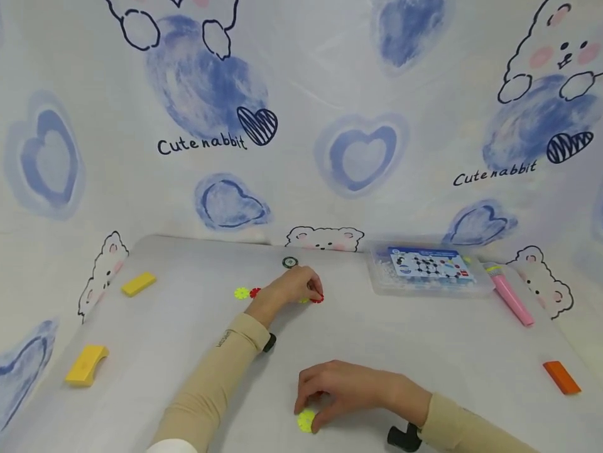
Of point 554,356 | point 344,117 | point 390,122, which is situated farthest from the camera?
point 554,356

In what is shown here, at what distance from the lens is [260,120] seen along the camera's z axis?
0.463 metres

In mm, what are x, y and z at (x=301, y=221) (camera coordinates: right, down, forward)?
(1, -14, 678)

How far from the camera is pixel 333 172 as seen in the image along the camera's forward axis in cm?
53.1

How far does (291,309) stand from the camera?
2.052 ft

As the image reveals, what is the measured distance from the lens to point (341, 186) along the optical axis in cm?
57.0

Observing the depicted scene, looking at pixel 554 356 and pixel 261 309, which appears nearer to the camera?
pixel 261 309

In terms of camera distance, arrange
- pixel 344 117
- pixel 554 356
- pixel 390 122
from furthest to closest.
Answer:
pixel 554 356, pixel 390 122, pixel 344 117

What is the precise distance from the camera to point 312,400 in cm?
49.0

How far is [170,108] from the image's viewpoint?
49.6cm

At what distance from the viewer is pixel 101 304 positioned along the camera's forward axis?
58.1 cm

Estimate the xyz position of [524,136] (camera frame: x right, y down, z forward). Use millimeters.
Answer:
(443, -198, 568)

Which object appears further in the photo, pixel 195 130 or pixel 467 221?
pixel 467 221

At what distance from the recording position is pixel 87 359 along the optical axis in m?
0.482

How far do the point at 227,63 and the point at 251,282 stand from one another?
477mm

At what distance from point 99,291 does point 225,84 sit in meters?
0.499

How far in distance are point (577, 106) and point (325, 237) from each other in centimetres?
57.6

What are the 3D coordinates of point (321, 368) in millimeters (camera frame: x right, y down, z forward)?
(33, 253, 465)

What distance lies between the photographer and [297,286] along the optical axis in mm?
558

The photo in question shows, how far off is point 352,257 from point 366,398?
0.415 m

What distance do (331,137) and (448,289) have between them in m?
0.494

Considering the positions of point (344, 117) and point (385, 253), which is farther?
point (385, 253)

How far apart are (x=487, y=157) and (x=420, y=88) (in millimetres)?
243
